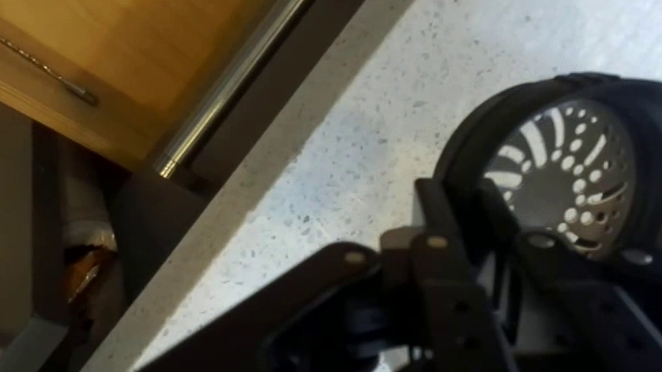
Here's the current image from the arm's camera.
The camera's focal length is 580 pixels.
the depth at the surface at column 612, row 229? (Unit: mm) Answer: ~211 millimeters
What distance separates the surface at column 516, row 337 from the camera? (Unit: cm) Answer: ~12.4 centimeters
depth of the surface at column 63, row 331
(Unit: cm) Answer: ~28.1 centimeters
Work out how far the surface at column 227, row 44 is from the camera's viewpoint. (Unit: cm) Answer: ~52.9 centimeters
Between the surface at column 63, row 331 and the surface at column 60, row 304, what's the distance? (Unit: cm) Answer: ~1.9 centimeters
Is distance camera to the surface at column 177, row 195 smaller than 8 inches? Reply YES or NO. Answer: NO
